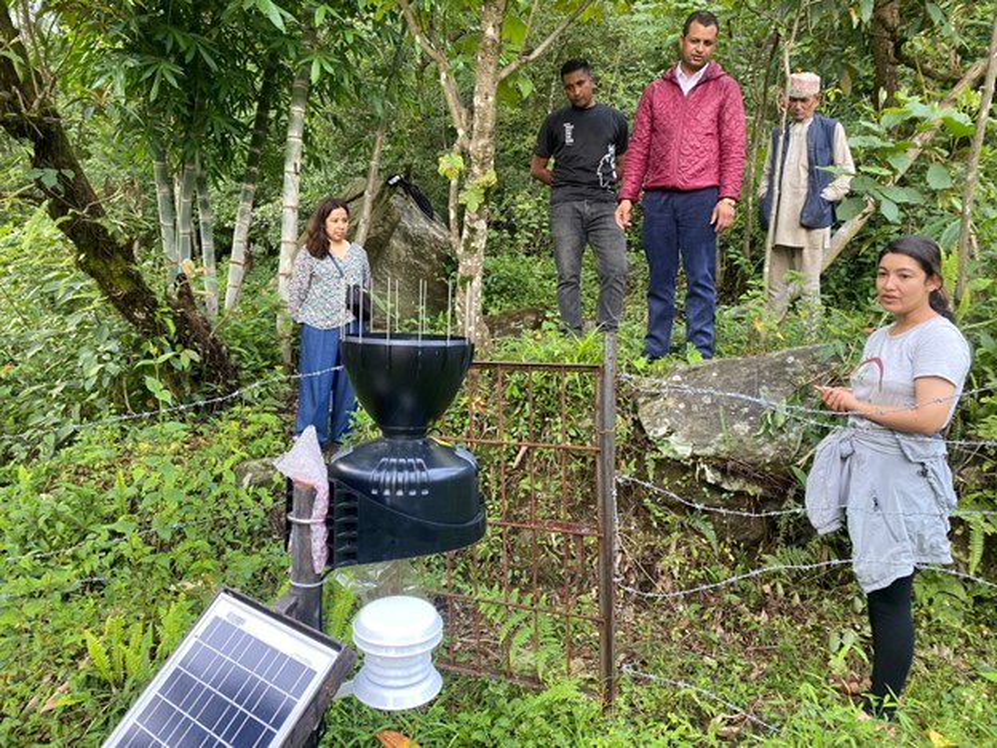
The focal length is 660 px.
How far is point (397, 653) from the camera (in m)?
1.13
